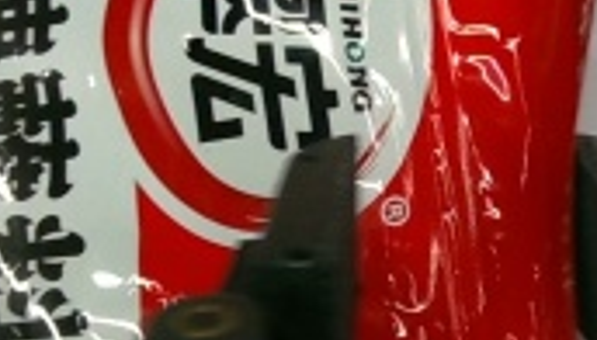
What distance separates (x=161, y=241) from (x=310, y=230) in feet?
0.212

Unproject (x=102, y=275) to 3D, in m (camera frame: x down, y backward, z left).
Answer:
(0.019, -0.142, 0.034)

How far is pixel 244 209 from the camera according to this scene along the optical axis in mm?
137

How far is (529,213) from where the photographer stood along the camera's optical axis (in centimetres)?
12.0

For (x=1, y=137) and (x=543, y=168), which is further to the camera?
(x=1, y=137)

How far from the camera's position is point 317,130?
5.31 inches

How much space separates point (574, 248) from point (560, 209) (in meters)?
0.016

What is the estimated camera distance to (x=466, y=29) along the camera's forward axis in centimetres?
13.0

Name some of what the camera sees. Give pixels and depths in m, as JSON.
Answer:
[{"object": "packet", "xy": [12, 81], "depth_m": 0.153}]

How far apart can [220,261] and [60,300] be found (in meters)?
0.030

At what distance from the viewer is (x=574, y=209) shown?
0.093m

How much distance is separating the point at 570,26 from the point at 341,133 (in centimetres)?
4.4

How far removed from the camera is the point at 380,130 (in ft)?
0.430

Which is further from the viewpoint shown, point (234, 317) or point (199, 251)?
point (199, 251)

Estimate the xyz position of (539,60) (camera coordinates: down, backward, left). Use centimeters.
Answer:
(-1.9, -12.4, -4.1)

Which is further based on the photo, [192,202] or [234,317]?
[192,202]

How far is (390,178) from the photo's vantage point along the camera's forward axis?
5.07 inches

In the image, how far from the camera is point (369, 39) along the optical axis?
0.135 meters
